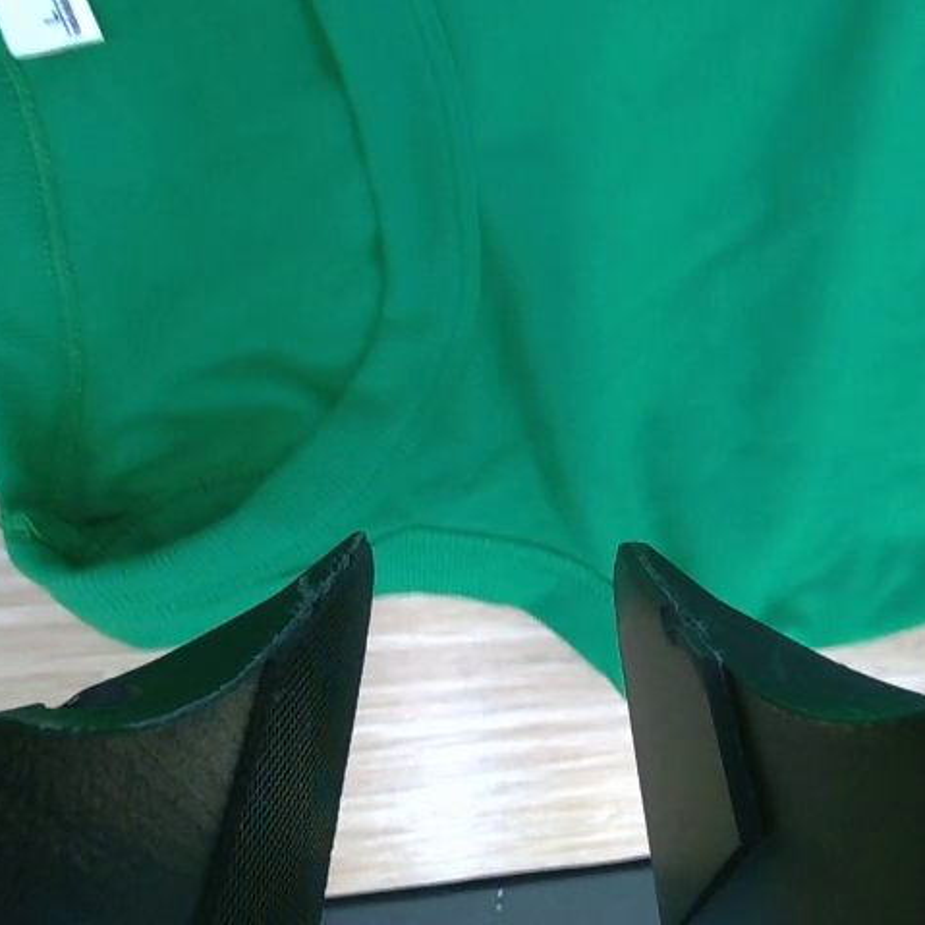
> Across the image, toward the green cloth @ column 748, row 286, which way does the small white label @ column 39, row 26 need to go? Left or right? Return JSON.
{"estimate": "right"}
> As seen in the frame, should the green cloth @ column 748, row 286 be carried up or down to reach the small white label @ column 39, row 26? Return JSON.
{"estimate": "up"}
